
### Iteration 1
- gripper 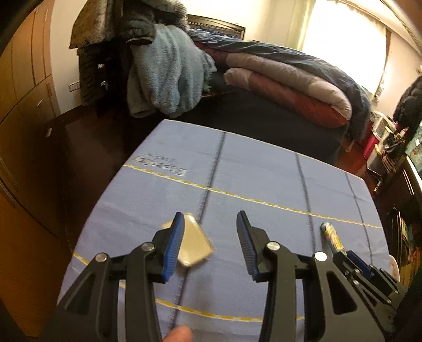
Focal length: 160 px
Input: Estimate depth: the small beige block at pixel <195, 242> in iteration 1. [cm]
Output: 15.4 cm
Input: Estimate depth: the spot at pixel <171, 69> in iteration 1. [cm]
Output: 42.1 cm

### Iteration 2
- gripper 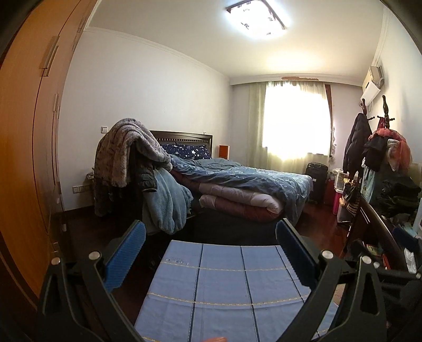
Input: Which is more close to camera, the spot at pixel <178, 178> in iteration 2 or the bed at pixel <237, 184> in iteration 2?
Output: The bed at pixel <237, 184> in iteration 2
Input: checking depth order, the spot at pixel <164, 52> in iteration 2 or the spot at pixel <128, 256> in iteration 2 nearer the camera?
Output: The spot at pixel <128, 256> in iteration 2
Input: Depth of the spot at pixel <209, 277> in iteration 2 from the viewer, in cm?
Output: 46.8 cm
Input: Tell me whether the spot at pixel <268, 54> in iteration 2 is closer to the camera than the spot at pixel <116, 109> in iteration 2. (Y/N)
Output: N
